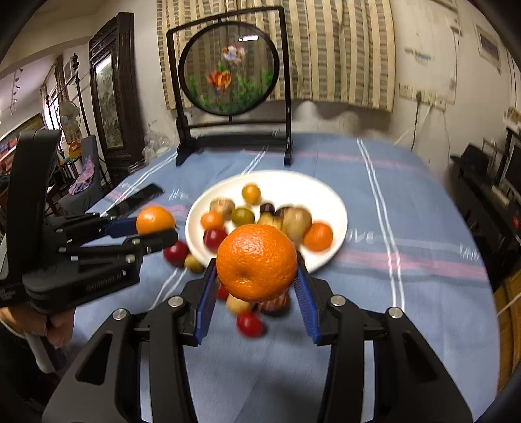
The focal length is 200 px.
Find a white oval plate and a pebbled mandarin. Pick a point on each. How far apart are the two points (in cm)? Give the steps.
White oval plate: pixel (281, 187), depth ≈ 39.3 cm
Pebbled mandarin: pixel (256, 262), depth ≈ 9.4 cm
Difference in the image plane ≈ 8.7 cm
Depth difference = 39.3 - 9.4 = 29.9 cm
Straight-line distance = √(difference in the image plane² + depth difference²) = √(8.7² + 29.9²) = 31.1 cm
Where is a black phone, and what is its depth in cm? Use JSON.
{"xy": [123, 209], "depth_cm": 39.9}
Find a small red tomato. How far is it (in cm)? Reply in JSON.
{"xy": [250, 326], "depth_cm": 18.1}
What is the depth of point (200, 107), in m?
0.53
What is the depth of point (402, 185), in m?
0.37
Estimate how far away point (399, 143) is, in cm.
87.8
